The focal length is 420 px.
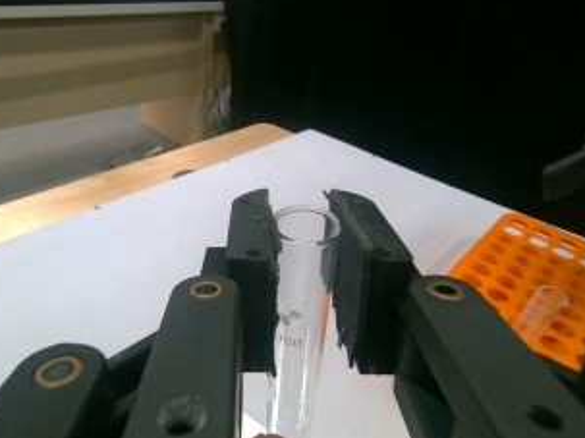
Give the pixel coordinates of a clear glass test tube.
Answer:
[298, 315]

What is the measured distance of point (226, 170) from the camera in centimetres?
56.2

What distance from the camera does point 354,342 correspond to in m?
0.09

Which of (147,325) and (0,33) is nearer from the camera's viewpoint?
(147,325)

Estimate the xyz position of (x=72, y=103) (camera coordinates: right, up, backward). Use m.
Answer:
(-0.827, 0.436, -1.497)

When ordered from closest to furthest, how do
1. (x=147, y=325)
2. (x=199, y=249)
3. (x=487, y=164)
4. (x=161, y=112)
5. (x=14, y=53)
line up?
1. (x=147, y=325)
2. (x=199, y=249)
3. (x=487, y=164)
4. (x=14, y=53)
5. (x=161, y=112)

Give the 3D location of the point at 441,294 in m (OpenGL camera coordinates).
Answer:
(0.025, -0.013, -0.074)

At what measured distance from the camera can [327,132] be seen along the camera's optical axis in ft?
4.99

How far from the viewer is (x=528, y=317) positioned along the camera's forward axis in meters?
0.32

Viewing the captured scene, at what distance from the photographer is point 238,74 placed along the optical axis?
149.8 cm

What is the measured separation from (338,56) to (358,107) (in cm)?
17.8

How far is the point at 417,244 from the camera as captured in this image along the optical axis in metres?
0.47

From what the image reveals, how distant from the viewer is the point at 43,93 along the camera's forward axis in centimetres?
140.3

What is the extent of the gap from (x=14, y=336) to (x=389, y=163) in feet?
1.73

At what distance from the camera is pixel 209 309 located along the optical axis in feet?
0.22

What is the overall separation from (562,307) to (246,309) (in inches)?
13.34

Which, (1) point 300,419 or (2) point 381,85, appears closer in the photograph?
(1) point 300,419

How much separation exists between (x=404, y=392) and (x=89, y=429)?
5.3 centimetres
